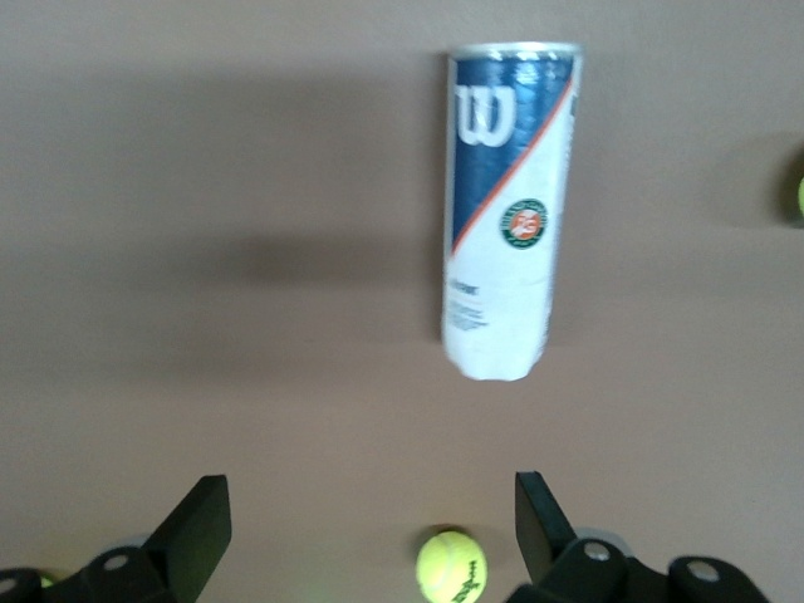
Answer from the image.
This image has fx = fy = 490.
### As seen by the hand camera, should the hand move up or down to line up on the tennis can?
Up

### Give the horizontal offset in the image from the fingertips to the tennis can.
Right 2.8 inches

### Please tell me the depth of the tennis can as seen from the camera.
About 11.0 inches

